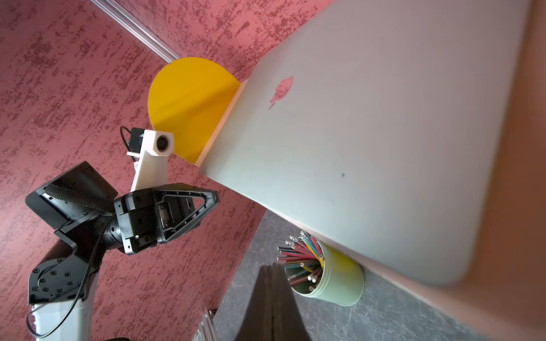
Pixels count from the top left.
The sideways and vertical offset from the gripper's axis to the green pencil cup is 0.142 m right and 0.288 m down.
